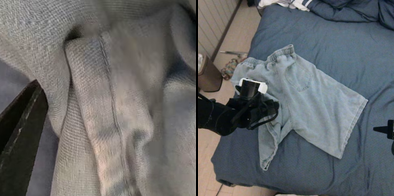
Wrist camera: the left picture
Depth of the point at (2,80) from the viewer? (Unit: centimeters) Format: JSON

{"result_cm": 14}

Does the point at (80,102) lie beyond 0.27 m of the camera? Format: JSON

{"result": false}

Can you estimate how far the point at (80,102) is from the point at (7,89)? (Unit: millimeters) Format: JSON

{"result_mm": 45}

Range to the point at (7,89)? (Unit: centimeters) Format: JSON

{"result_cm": 14}

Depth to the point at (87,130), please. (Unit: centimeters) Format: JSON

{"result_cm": 13}

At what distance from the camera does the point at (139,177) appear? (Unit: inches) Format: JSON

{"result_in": 5}

